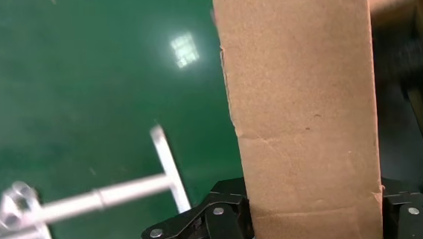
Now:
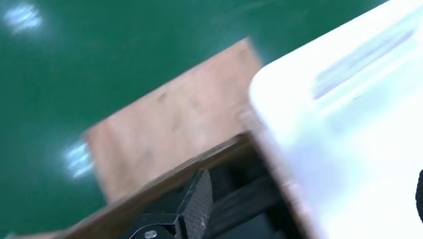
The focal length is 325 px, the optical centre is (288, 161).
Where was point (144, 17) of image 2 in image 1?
out of view
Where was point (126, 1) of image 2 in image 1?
out of view
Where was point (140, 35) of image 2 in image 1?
out of view
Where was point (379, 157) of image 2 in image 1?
out of view
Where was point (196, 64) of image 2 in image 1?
out of view
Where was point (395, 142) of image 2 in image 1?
out of view
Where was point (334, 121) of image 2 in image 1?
out of view
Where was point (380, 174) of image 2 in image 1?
out of view
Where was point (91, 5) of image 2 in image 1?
out of view
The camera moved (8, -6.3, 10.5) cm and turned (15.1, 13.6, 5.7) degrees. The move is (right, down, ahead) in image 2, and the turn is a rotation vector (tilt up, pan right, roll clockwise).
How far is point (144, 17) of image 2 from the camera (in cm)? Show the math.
Match in image 1: out of view, so can't triangulate
Estimated depth ≈ 50.9 cm
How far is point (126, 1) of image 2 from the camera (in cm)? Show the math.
Match in image 1: out of view, so can't triangulate
Estimated depth ≈ 51.0 cm
